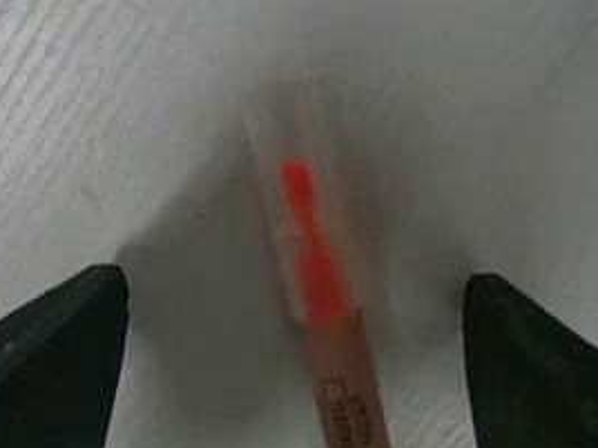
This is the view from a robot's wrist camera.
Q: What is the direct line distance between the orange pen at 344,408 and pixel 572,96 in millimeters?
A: Roughly 64 mm
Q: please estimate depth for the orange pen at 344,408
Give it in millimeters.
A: Roughly 148 mm
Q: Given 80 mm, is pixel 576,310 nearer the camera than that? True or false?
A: False
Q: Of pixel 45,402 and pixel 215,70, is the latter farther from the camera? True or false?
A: True
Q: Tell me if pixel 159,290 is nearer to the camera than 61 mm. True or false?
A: False
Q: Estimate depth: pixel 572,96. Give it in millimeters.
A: Roughly 138 mm
